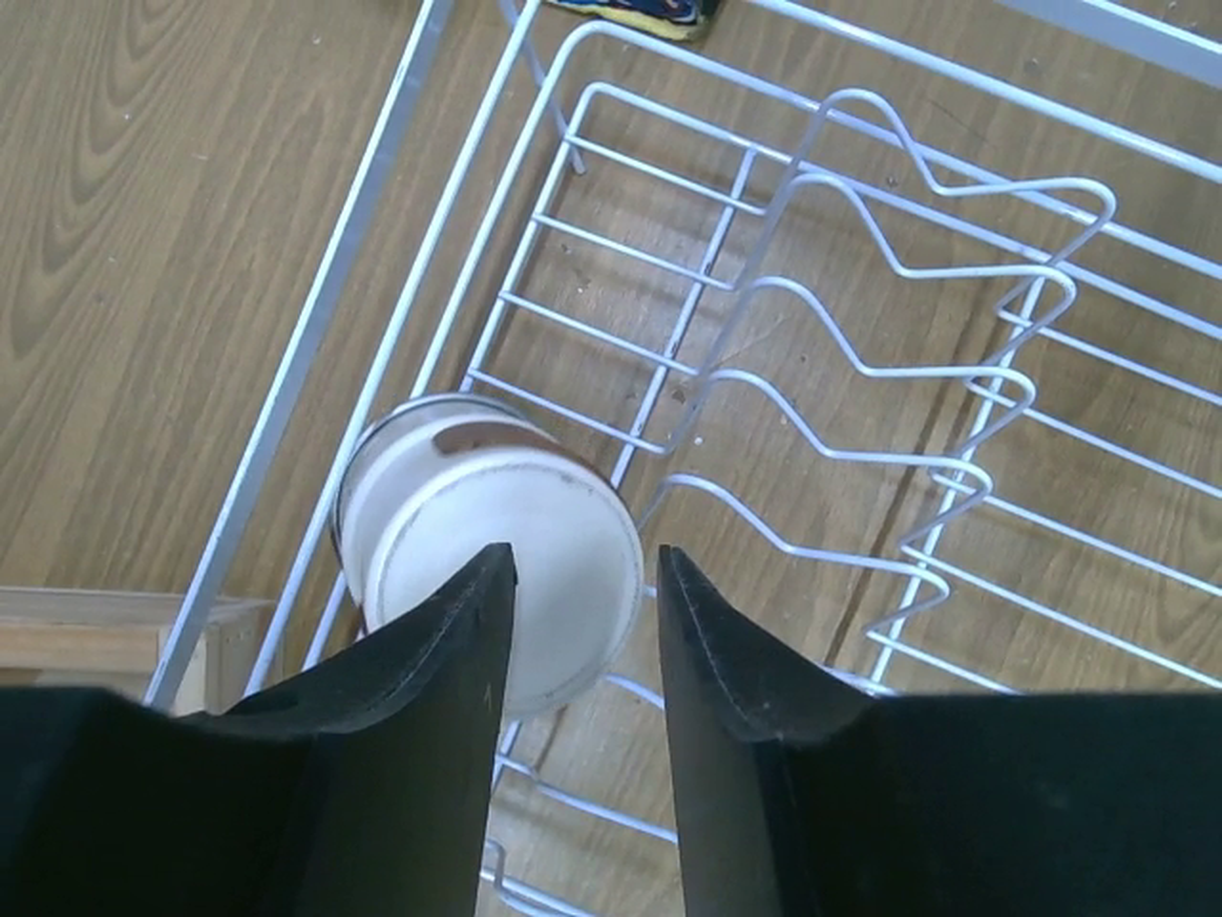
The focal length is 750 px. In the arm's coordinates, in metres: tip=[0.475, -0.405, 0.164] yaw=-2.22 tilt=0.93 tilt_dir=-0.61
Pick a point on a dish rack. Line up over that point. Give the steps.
Dish rack: pixel (778, 186)
Spot straight below the gripper: (591, 556)
Gap right in the image ≈ 0.061 m
Gap up in the image ≈ 0.131 m
Image right, in the arm's axes = (cos(yaw), sin(yaw)) = (cos(-2.22), sin(-2.22)) = (-0.605, -0.797)
Image up, in the arm's axes = (-sin(yaw), cos(yaw)) = (0.797, -0.605)
Move = gap right × image right + gap up × image up = 0.061 × (-0.605, -0.797) + 0.131 × (0.797, -0.605) = (0.068, -0.128) m
Goal = tip + move = (0.475, -0.405) + (0.068, -0.128) = (0.543, -0.533) m
Length of the move = √(0.068² + (-0.128)²) = 0.145 m
Lined up before moving (within 0.02 m)? 0.145 ≥ 0.02, so no
